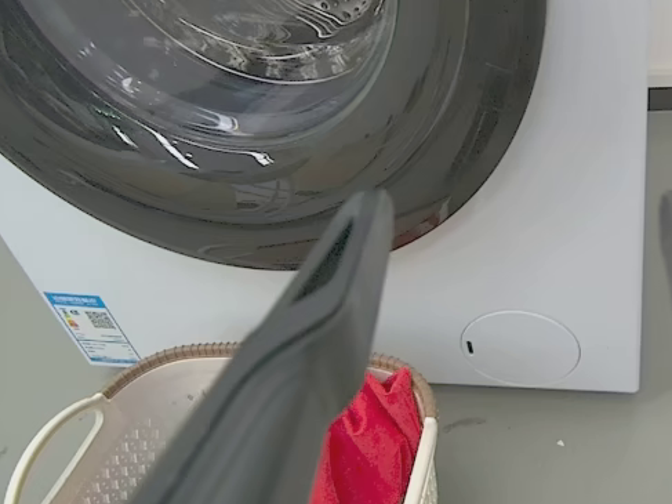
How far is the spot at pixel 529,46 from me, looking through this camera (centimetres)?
Around 37.3 cm
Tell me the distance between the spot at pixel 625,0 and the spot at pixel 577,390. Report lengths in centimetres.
Around 40.6 cm
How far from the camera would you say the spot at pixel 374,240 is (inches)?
Around 4.2 in
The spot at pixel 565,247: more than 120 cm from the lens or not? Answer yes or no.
No
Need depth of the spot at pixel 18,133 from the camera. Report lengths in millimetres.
Around 595 mm
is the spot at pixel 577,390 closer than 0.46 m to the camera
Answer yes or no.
No
